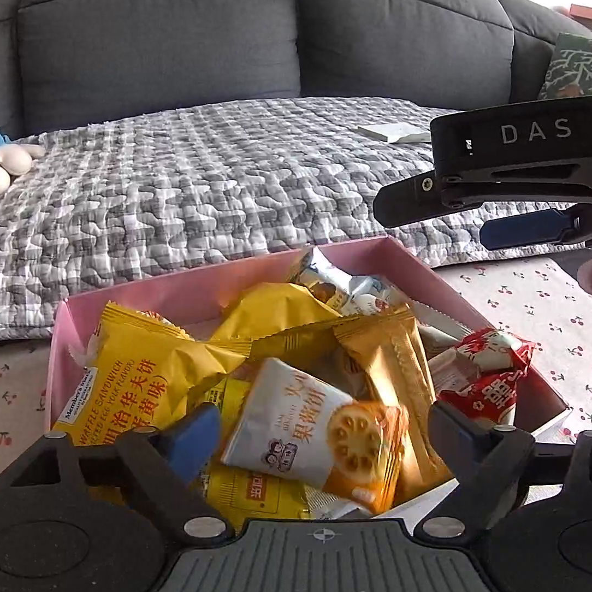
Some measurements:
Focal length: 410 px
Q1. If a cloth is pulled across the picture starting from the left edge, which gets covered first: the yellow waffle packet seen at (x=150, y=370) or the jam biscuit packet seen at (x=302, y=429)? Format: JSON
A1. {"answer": "the yellow waffle packet"}

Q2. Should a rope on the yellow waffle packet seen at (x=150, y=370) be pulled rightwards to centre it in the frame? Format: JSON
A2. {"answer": "yes"}

